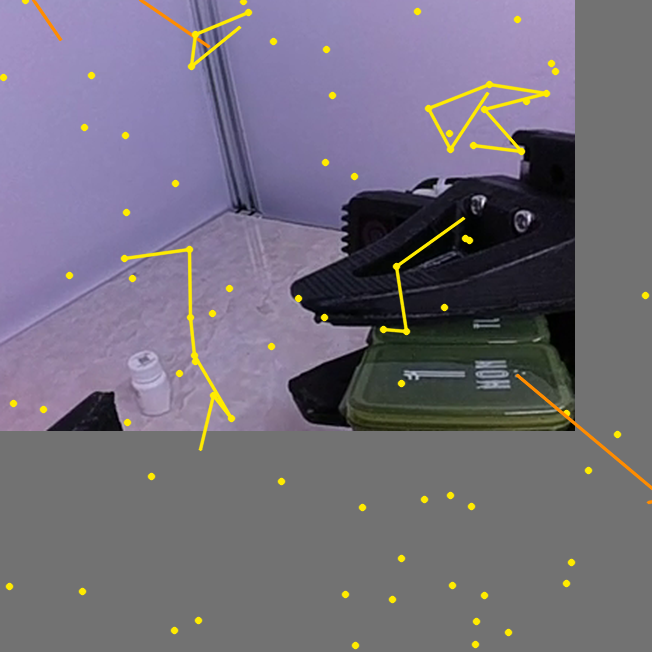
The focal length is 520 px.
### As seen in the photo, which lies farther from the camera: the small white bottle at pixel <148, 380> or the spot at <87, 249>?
the spot at <87, 249>

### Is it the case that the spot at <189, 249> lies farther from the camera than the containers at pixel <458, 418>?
yep

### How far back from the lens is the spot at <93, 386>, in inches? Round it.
18 inches

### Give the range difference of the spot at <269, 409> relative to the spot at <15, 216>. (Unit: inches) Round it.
-7 inches

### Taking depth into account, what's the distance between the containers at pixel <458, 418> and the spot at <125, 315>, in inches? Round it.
21 inches

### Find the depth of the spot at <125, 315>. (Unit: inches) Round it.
22 inches

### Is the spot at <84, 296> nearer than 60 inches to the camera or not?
yep

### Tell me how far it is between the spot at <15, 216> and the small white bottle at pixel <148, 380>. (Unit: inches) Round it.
12 inches

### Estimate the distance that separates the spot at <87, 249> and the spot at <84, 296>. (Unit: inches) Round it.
3 inches

